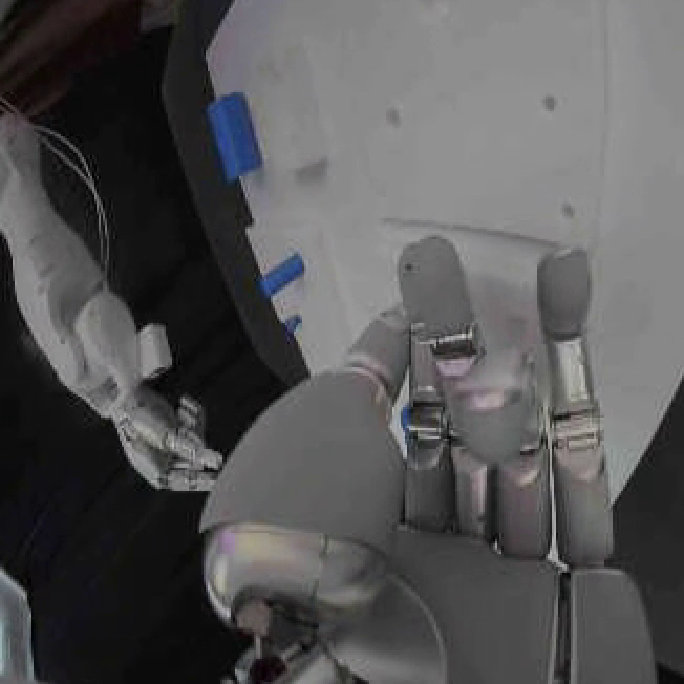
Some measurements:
measured depth of the spot at pixel [282, 229] ... 24.5 centimetres
spatial distance the spot at pixel [439, 212] to the spot at pixel [282, 229] ... 16.1 centimetres
distance the spot at pixel [265, 156] to the spot at pixel [359, 93] ... 13.5 centimetres
extra depth of the spot at pixel [315, 298] over the spot at pixel [439, 212] ... 13.4 centimetres
estimated 3D distance, the spot at pixel [315, 298] to the spot at pixel [322, 156] ... 10.6 centimetres
distance from camera to the spot at pixel [265, 156] ... 23.3 centimetres
the spot at pixel [194, 265] compared to the spot at pixel [359, 93], nearer ... The spot at pixel [359, 93]
